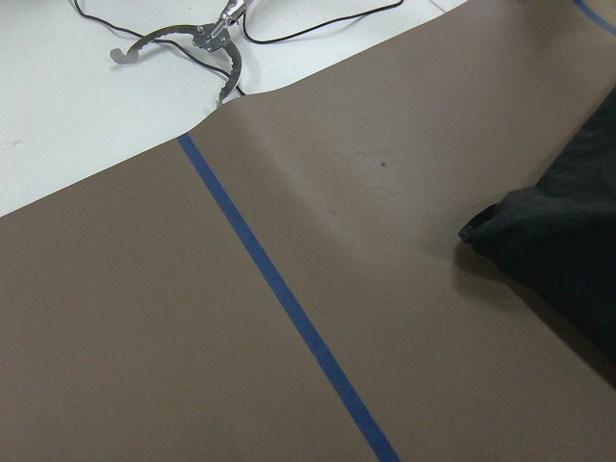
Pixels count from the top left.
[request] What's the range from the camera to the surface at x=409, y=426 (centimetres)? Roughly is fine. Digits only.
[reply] 25
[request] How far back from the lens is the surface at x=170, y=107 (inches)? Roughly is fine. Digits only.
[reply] 21
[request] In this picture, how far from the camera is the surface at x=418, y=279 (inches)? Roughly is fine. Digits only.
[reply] 12
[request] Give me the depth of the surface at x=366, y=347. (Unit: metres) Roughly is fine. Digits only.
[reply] 0.28
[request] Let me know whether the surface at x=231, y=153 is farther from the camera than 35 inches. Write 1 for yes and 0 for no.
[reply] 0
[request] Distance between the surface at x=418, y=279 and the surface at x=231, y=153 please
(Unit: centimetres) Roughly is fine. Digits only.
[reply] 18
